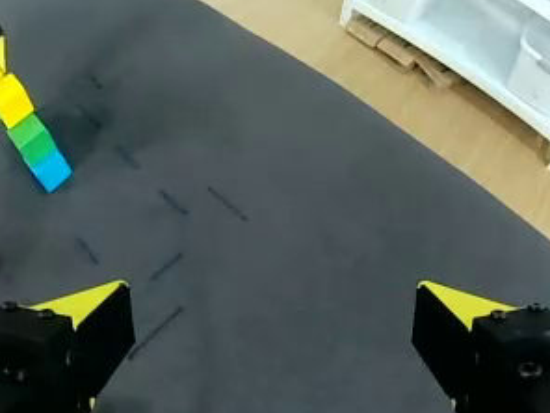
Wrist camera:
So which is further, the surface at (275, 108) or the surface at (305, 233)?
The surface at (275, 108).
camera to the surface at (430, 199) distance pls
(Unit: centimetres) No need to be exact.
Around 34 cm.
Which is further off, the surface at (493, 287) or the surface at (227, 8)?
The surface at (227, 8).
